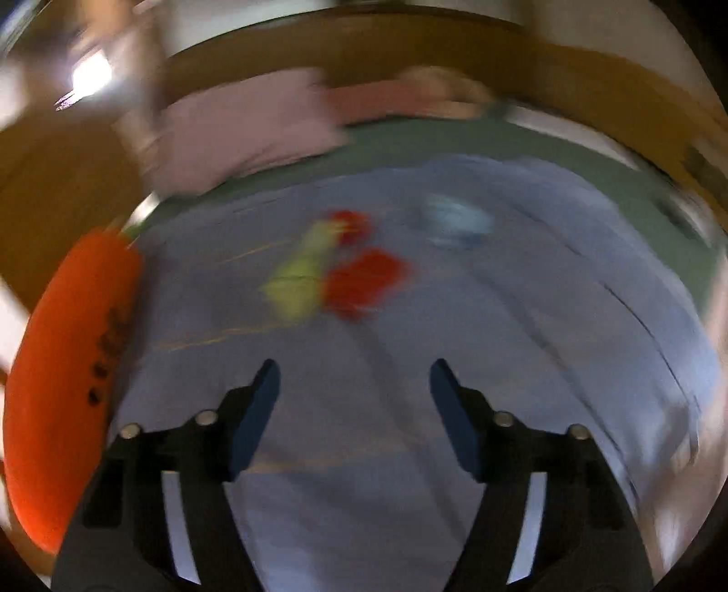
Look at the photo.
- Does this frame include the lilac-blue blanket?
- yes
- nearer the camera? the point at column 328, row 331 or the point at column 462, row 494
Reply in plain English.
- The closer one is the point at column 462, row 494.
- Camera-to-point at column 286, row 418 range, in millimetres? No need to be exact. Reply in plain English.
- Roughly 226 mm from the viewpoint.
